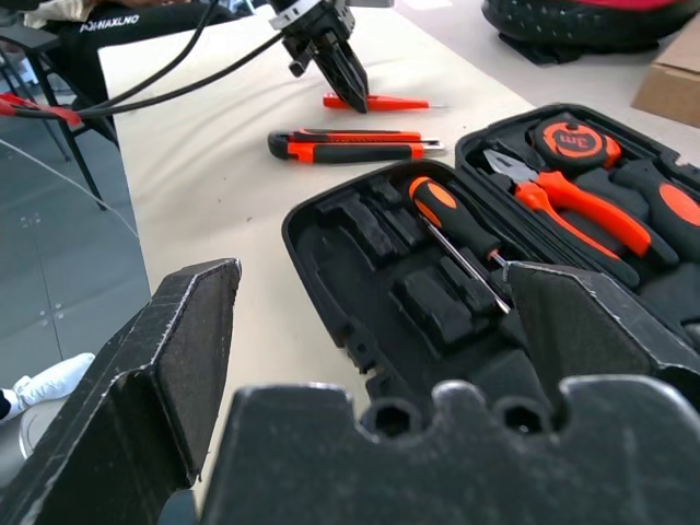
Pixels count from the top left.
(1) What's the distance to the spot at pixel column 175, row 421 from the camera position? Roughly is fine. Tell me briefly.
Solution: Somewhere near 62 millimeters.
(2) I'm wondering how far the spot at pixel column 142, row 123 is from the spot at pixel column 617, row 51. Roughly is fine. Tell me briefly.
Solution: Best guess: 528 millimeters.
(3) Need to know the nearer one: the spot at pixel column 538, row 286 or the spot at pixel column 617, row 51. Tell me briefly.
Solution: The spot at pixel column 538, row 286 sits closer.
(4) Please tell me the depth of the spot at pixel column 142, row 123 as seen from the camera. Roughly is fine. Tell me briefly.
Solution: It's about 450 millimeters away.
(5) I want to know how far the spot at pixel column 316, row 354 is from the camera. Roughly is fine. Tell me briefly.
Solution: 264 millimeters, roughly.
